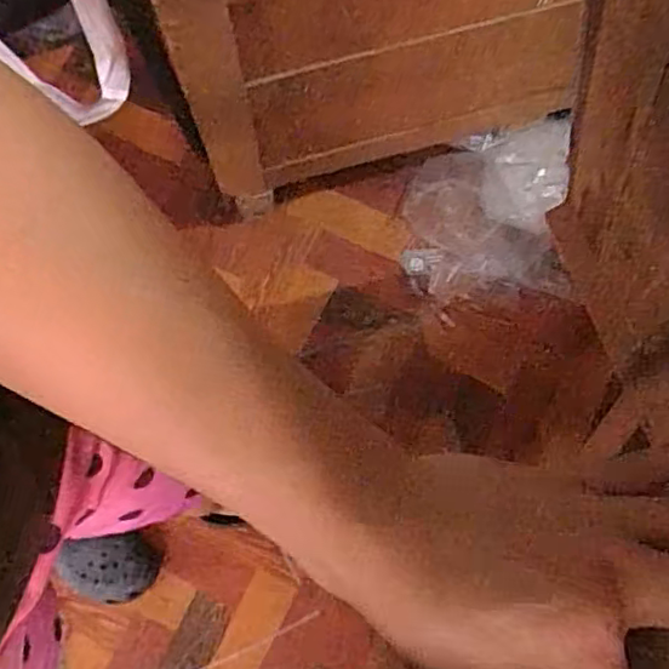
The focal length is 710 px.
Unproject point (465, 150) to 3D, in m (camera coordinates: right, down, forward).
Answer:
(0.219, -0.306, 1.191)

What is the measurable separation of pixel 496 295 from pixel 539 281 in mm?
77

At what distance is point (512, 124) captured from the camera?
3.900 feet

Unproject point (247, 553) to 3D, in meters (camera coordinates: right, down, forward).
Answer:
(-0.131, 0.332, 1.082)

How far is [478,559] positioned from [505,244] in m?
1.02

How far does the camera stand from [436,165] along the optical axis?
3.931ft

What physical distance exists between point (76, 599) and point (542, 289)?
880 millimetres

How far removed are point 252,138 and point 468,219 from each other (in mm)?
399

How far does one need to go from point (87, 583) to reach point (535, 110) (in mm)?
1017

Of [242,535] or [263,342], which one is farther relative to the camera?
[242,535]

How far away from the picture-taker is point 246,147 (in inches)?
40.42

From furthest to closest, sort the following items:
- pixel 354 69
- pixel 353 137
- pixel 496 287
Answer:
pixel 496 287
pixel 353 137
pixel 354 69

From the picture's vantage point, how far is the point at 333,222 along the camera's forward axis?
1.22 meters

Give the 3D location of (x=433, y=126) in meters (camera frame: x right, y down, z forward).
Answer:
(0.155, -0.326, 1.120)

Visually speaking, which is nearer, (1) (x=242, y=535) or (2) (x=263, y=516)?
(2) (x=263, y=516)

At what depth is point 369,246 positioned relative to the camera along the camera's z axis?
1.22 metres

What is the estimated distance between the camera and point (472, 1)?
859mm

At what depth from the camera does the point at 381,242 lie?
1213 millimetres

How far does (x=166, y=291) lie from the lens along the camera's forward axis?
23.9 cm

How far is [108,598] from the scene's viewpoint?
1.07 metres

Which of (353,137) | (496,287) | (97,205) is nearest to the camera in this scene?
(97,205)

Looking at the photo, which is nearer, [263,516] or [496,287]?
[263,516]

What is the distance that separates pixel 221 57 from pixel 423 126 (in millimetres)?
395
